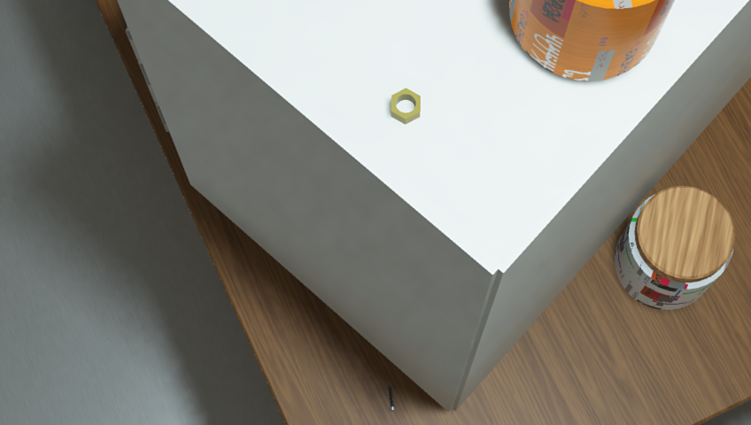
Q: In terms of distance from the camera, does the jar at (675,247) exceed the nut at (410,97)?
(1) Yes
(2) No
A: 1
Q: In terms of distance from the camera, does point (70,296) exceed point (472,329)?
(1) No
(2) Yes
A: 2
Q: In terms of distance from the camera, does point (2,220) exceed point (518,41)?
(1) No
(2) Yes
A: 2
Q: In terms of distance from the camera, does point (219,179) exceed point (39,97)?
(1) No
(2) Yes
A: 1
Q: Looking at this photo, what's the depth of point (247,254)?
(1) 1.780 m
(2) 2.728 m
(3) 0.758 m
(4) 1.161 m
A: 4
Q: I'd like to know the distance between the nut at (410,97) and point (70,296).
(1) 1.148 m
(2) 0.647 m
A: 1
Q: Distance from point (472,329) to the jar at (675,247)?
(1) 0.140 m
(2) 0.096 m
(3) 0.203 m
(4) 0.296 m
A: 4
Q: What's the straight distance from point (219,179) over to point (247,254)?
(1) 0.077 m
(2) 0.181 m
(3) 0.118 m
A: 3
